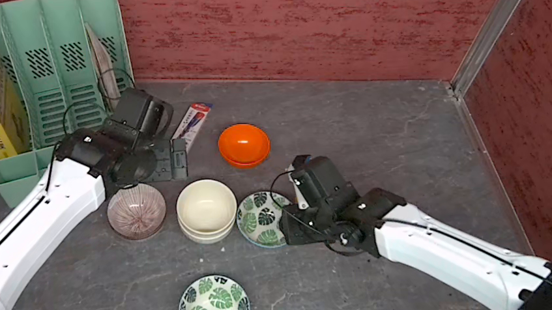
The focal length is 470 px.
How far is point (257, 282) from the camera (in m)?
0.90
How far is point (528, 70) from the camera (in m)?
1.01
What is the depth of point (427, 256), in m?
0.54
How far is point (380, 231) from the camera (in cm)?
58.5
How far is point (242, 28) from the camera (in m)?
1.14
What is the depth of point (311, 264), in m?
0.92
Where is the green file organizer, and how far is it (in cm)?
(62, 53), 113.9 cm
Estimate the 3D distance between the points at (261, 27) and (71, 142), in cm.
68.6
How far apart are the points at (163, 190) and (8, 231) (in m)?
0.47
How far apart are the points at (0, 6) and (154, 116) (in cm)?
57.3
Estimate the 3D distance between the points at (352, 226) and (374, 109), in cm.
63.7
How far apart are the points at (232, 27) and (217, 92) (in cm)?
17.8
